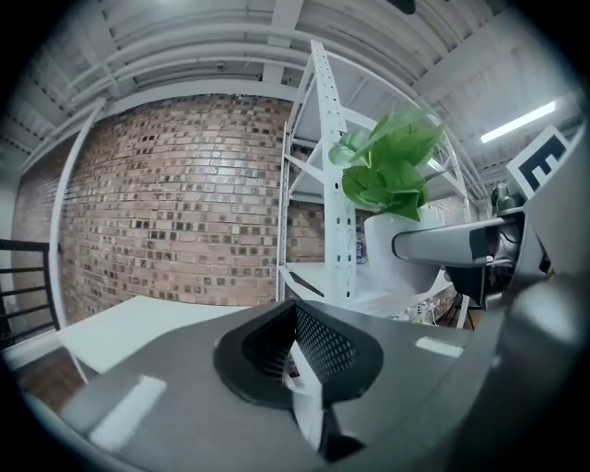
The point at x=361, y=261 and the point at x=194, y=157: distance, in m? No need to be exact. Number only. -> 1.18
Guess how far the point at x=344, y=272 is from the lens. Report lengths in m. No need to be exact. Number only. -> 0.21
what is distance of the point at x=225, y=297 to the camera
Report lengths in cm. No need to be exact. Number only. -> 69
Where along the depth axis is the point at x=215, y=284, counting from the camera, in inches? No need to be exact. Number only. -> 27
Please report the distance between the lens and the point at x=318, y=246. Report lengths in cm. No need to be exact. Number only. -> 86
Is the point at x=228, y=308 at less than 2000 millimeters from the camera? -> Yes
